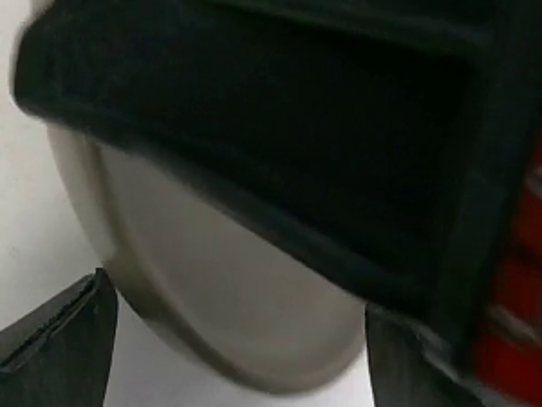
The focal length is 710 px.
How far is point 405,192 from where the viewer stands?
0.233ft

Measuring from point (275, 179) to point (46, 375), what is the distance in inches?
1.99

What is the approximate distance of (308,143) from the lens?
0.258 ft

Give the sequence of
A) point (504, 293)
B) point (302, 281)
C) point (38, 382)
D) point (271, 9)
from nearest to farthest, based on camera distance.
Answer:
1. point (504, 293)
2. point (271, 9)
3. point (38, 382)
4. point (302, 281)

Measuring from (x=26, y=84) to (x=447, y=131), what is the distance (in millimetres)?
65

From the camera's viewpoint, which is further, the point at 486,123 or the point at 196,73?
the point at 196,73

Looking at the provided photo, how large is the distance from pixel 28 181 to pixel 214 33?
0.380ft

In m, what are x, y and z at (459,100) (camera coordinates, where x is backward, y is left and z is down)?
(-0.068, -0.018, -0.010)

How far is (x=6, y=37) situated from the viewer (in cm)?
18.4

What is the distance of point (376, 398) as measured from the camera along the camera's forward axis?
0.137 metres

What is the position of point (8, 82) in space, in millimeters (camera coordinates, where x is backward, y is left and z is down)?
(-184, 69, -32)

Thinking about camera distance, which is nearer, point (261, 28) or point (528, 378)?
point (528, 378)

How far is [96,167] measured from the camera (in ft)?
0.381

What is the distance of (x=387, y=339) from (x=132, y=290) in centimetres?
4.5

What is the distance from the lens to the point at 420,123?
2.77 inches

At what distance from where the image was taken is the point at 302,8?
0.246ft

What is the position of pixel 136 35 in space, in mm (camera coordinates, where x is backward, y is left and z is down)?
(-92, 18, -22)

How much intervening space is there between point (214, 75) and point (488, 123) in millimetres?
42

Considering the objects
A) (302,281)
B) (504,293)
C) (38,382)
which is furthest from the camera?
(302,281)

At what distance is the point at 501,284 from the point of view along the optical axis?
0.051 m

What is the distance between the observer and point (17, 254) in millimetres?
183

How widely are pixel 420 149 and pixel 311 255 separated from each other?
1.5cm

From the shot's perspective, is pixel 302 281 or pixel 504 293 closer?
pixel 504 293
